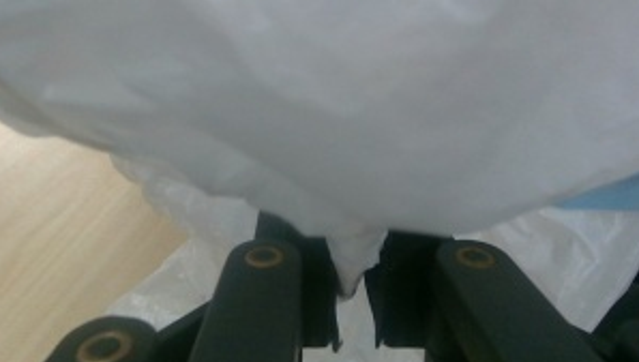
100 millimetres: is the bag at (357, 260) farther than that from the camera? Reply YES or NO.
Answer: NO.
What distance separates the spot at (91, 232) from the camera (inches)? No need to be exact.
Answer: 9 inches.
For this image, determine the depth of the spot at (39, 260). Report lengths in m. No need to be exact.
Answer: 0.22 metres.
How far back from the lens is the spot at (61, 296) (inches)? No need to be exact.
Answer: 8 inches.
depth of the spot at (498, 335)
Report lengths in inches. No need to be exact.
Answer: 2 inches.
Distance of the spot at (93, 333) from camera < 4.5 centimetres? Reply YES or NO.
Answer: NO.
